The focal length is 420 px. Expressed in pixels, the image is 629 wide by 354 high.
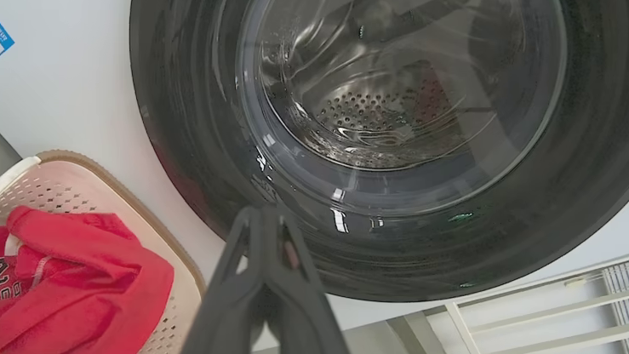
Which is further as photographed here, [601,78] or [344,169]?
[344,169]

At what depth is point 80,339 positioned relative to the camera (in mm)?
343

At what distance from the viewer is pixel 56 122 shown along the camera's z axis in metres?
0.43

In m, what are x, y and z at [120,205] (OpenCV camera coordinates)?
(-0.220, 0.033, 0.458)

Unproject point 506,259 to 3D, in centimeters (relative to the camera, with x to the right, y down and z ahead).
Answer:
(18.0, 7.8, 41.8)

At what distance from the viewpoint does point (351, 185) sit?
1.526 ft

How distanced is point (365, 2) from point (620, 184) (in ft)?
0.88

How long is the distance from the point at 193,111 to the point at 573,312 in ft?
4.42

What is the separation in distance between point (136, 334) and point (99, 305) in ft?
0.16

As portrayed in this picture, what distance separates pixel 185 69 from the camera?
35.8cm

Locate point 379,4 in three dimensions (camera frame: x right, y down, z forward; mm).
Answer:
(59, -156, 372)

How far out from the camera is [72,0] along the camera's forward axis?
0.36m

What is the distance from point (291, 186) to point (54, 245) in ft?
0.78

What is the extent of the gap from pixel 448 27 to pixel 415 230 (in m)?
0.20

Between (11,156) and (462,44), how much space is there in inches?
20.45

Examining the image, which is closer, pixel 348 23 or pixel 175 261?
pixel 348 23

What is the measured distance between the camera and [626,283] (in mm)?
1229

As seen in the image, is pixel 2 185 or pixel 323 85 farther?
pixel 323 85

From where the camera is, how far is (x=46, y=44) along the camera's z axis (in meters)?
0.38

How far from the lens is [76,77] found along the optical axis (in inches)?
15.75

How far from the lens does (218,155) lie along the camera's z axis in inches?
15.67
